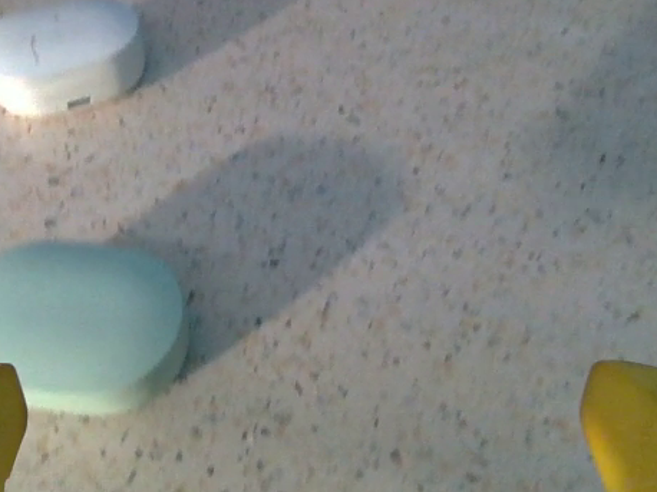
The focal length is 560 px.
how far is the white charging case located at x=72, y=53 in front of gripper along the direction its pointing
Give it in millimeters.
128mm
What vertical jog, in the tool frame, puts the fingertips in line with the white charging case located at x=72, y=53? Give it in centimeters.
up: 2.7cm
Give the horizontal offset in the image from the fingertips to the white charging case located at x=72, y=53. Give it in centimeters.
left: 8.0cm
